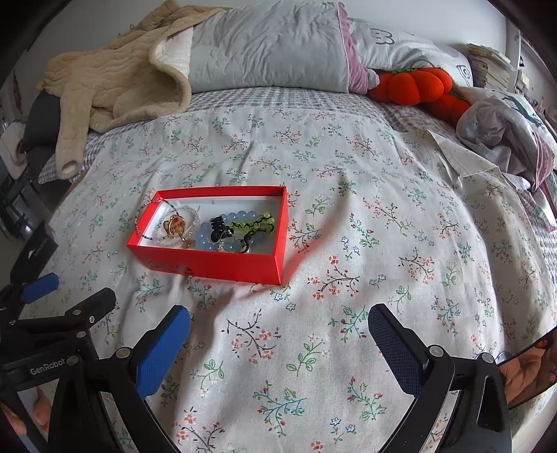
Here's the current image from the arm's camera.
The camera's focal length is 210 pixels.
Prompt: How far is pixel <280, 231> from where the picture was taken? No need to be exact.
Response: 0.21 metres

Prompt: At what distance from the camera does the gold ornament at <175, 223> appear? No need to be exact.
Response: 0.23 metres

Prompt: How far from the camera would you say the red box at <212, 262> is? No need to be exact.
Response: 0.20 metres

Prompt: At what distance from the camera does the orange plush at <414, 85> appear? No need to be exact.
Response: 0.46 metres

Prompt: Compute the depth of pixel <158, 167> in camera coordinates. No need to be exact.
Response: 0.37 metres

